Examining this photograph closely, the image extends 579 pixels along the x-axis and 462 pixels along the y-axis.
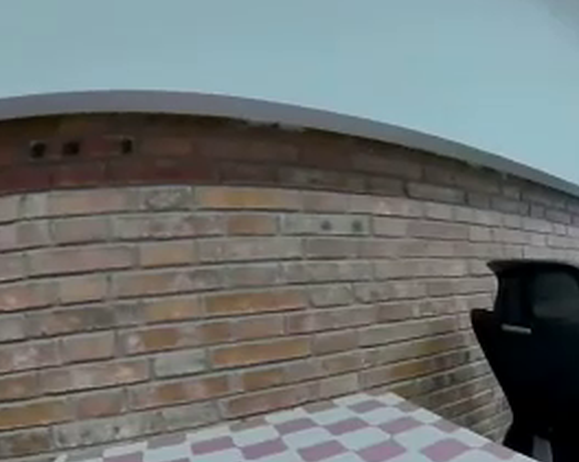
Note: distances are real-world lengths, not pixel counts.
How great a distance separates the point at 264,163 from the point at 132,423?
63.8 cm

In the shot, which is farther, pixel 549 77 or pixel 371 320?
pixel 549 77

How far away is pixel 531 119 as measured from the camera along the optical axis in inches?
37.83

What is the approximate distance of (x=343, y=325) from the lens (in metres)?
0.81

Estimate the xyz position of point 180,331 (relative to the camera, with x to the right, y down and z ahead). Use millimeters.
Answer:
(-237, 202, 708)

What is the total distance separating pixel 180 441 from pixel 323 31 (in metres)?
0.94

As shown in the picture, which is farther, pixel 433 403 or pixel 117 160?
pixel 433 403

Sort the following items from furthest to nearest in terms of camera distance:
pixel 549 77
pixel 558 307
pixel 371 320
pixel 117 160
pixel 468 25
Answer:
pixel 549 77
pixel 468 25
pixel 371 320
pixel 117 160
pixel 558 307

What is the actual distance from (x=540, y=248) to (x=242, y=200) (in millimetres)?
1124

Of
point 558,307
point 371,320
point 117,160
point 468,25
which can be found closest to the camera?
point 558,307

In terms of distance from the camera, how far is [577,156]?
1.05m

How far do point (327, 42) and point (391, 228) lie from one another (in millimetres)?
486

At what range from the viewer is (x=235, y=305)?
74.7 centimetres

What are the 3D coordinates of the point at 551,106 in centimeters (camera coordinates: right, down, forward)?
(93.4, -54.7, 101.9)

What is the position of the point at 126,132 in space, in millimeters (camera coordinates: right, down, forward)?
(-352, -217, 746)

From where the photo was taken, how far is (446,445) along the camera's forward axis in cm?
44.6

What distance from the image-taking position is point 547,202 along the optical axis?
112.4 cm

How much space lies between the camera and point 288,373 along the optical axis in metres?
0.75

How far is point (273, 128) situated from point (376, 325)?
557 mm

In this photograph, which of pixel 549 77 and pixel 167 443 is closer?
pixel 167 443

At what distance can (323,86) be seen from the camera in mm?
738

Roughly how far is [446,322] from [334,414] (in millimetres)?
466

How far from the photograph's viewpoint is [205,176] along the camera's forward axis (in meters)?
0.78
